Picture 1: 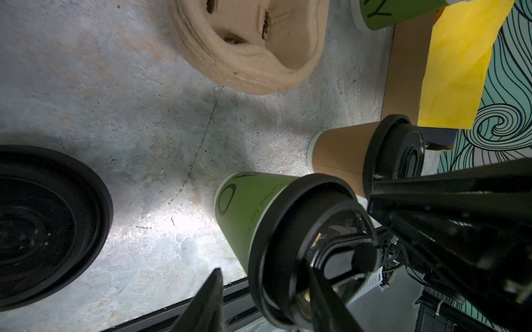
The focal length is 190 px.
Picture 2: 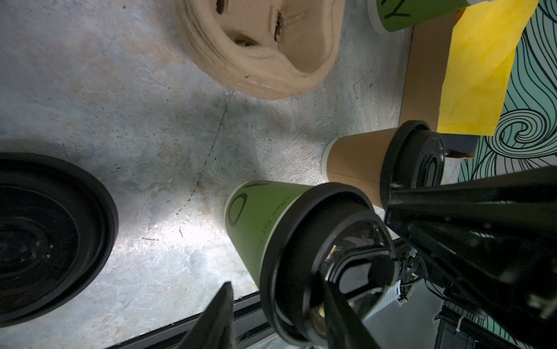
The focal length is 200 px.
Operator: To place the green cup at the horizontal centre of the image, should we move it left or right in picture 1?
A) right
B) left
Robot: B) left
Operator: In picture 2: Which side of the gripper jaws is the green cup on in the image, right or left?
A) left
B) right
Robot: B) right
